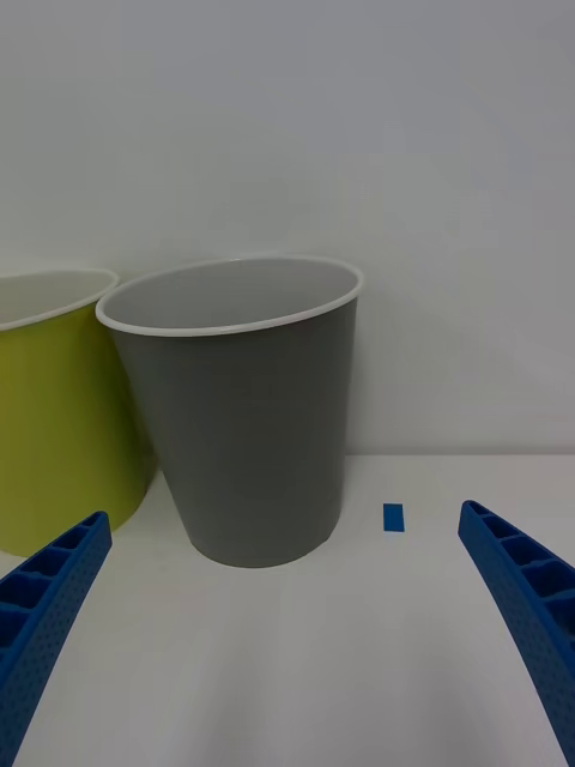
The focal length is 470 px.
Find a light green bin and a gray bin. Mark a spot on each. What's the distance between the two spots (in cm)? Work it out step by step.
Light green bin: at (59, 420), depth: about 38.2 cm
Gray bin: at (258, 442), depth: about 34.1 cm
Gap across the image: about 16.5 cm
Depth gap = 38.2 - 34.1 = 4.1 cm
Distance = sqrt(gap across the image^2 + depth gap^2) = sqrt(16.5^2 + 4.1^2) = 17.0 cm
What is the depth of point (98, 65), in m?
0.41
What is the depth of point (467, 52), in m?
0.37
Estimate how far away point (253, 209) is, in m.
0.45
